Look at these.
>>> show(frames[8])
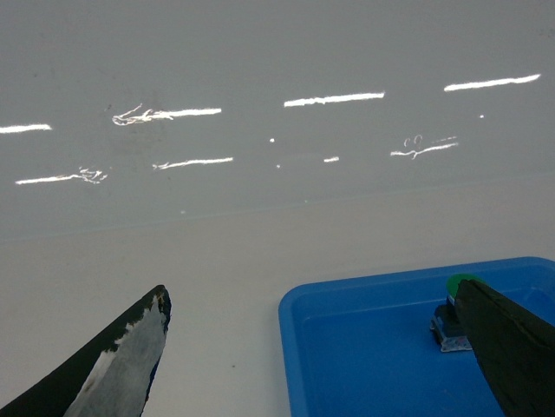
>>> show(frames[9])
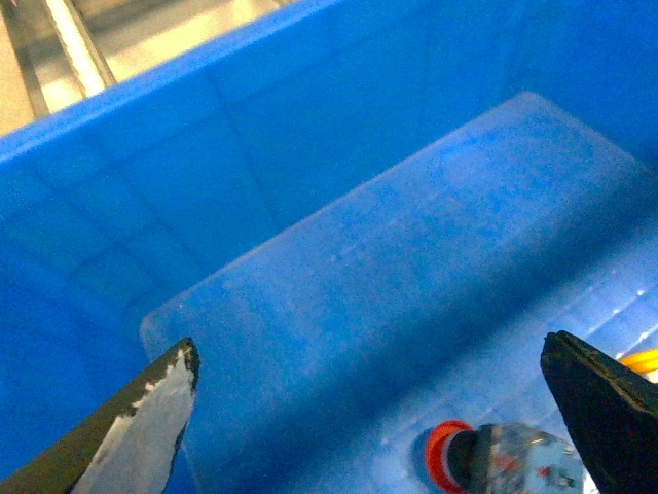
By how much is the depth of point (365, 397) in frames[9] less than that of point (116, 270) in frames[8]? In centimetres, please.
20
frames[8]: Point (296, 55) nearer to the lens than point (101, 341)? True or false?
false
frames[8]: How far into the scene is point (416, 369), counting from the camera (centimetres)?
33
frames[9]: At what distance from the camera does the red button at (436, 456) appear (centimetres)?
23
